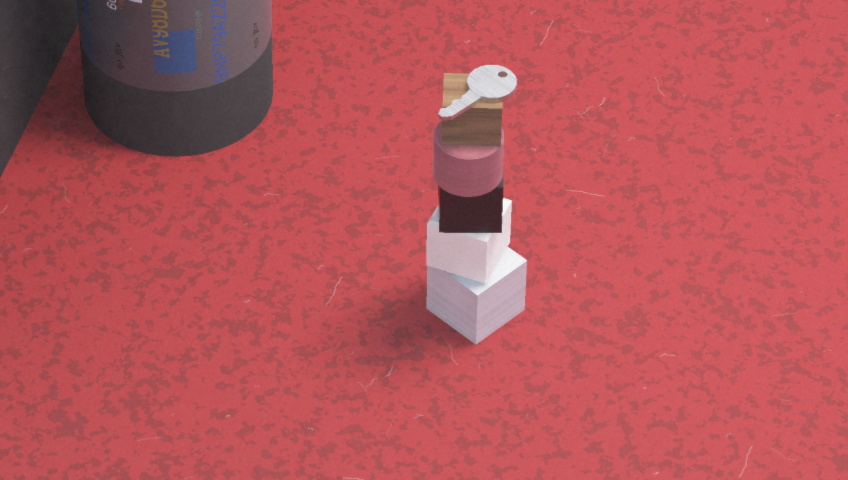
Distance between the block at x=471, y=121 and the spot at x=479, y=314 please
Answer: 0.1 m
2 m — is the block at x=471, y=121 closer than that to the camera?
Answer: yes
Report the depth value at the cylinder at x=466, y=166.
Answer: 1.3 m
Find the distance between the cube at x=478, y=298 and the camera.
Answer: 1.4 m
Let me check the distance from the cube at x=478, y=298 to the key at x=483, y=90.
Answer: 0.1 m
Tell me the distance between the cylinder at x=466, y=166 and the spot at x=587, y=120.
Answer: 0.2 m
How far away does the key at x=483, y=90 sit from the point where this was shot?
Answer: 1.3 m
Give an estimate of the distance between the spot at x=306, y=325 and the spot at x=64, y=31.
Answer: 0.2 m
